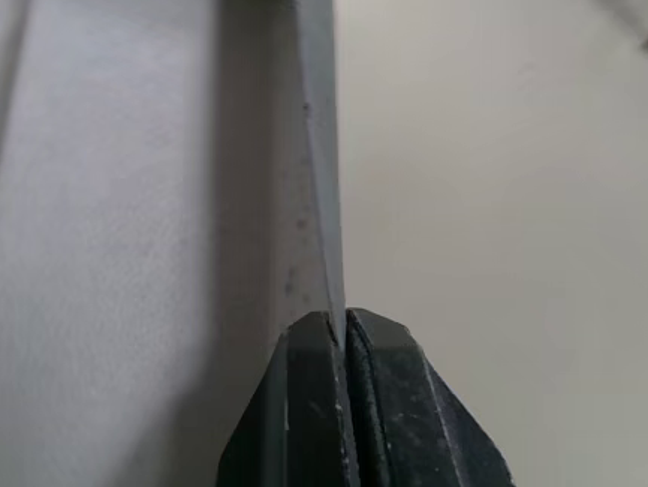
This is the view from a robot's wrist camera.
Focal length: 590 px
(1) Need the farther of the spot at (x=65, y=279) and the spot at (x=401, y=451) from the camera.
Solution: the spot at (x=65, y=279)
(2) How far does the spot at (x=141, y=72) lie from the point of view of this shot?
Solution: approx. 0.137 metres
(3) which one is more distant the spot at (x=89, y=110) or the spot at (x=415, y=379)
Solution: the spot at (x=89, y=110)
